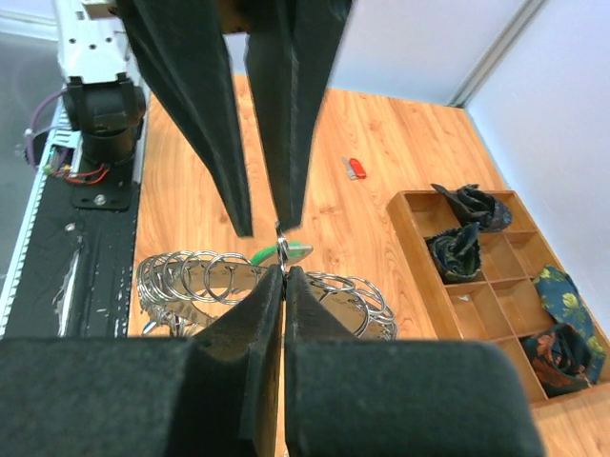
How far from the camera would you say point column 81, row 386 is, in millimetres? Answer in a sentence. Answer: From the viewpoint of this photo, point column 81, row 386 is 31 millimeters away.
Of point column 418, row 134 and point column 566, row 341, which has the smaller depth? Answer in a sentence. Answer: Between point column 418, row 134 and point column 566, row 341, the one closer to the camera is point column 566, row 341.
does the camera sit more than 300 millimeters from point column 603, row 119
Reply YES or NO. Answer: YES
